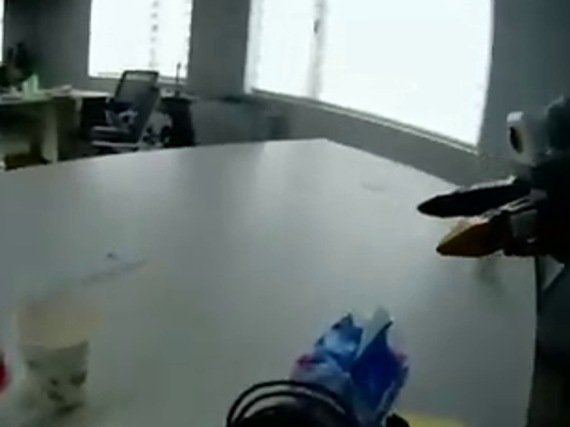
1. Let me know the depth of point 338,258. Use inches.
24.8
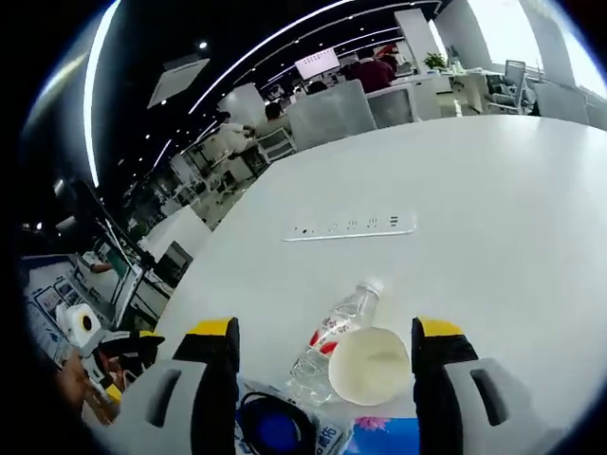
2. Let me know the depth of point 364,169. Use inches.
22.2
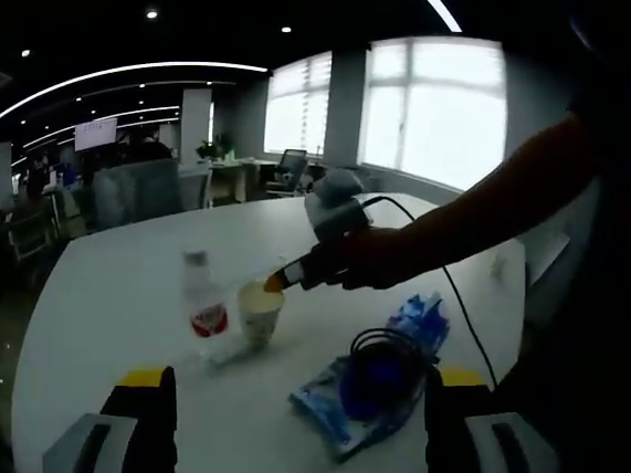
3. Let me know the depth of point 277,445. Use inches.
7.3
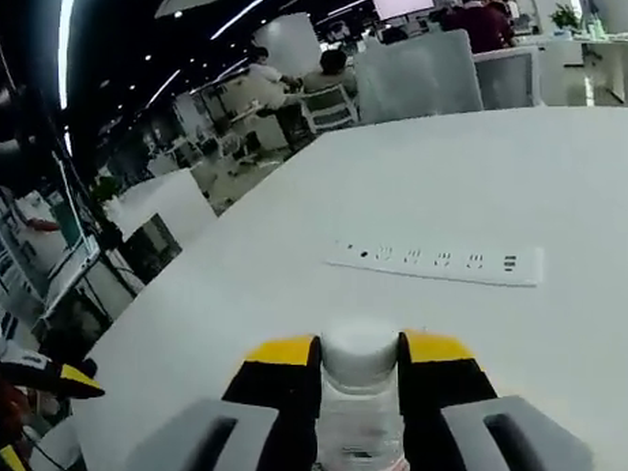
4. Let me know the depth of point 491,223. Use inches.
13.6
